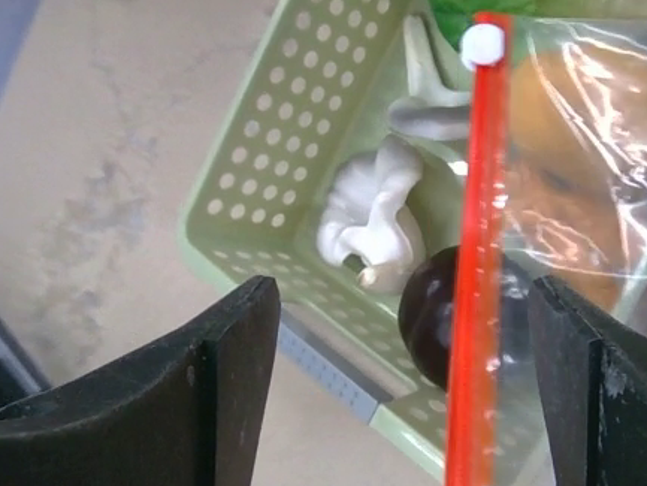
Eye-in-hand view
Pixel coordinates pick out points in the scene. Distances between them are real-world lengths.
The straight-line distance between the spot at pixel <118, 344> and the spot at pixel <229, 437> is 40.0 centimeters.
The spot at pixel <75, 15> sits 56.5 centimeters from the camera.
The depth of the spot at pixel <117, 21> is 52.8 centimeters.
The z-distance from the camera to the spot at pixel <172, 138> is 47.5 centimeters.
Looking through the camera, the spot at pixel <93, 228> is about 52.0 centimeters away.
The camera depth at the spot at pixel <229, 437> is 11.3 centimeters.
